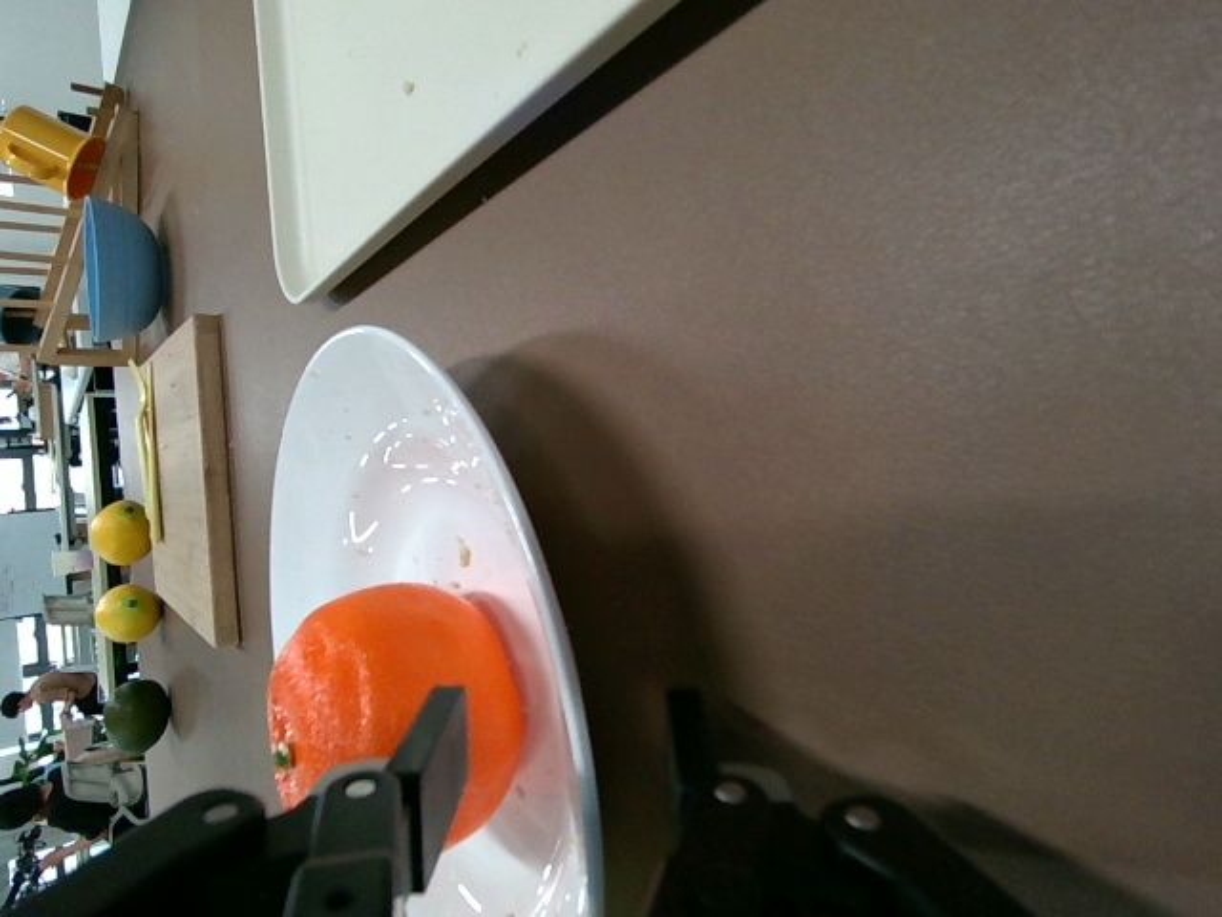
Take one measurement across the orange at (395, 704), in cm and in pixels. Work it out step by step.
Physical span ≈ 6.9 cm
Edge pixels: (271, 673), (526, 737)
Span in pixels = √((526 − 271)² + (737 − 673)²) = 263 px
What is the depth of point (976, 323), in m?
0.109
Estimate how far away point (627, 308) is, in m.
0.171
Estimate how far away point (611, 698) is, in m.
0.183
